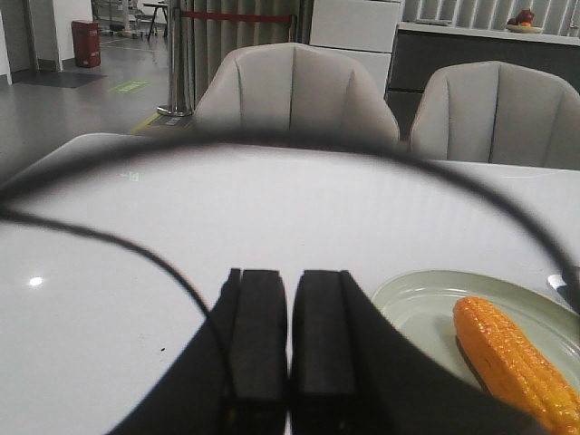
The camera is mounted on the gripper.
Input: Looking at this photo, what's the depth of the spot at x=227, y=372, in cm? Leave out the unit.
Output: 7.6
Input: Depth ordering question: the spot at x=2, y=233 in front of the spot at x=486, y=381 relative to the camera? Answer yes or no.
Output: no
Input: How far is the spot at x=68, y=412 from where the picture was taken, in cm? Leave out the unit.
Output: 29.6
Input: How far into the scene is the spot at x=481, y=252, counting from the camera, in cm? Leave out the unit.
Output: 54.4
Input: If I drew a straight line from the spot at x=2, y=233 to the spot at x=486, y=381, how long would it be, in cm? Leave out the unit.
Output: 50.4
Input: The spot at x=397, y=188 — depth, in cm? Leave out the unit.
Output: 72.8
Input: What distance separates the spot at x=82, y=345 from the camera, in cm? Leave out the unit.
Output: 35.1
